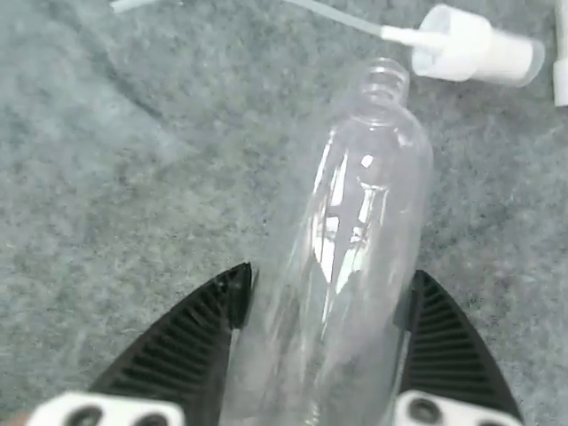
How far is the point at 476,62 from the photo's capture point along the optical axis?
149 millimetres

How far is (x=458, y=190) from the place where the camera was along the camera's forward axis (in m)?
0.175

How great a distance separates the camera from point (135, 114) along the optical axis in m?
0.149

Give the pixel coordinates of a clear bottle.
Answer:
(355, 231)

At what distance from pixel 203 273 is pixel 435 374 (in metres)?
0.101

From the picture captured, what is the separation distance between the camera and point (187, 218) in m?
0.157

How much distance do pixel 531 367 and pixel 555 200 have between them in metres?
0.080

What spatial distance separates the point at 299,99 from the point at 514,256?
12.2 cm

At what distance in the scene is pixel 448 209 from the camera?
17.4cm

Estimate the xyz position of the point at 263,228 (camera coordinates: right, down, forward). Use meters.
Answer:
(-0.012, 0.006, 0.161)

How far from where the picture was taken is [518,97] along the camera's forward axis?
0.173 metres

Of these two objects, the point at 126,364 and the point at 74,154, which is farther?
the point at 74,154

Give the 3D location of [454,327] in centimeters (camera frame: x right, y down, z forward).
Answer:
(4.2, 2.9, 10.4)

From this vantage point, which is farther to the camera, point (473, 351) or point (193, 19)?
point (193, 19)

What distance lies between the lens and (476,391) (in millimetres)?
82

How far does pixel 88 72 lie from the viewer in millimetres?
146

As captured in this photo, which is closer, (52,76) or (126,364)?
(126,364)

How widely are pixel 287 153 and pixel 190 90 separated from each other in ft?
0.142
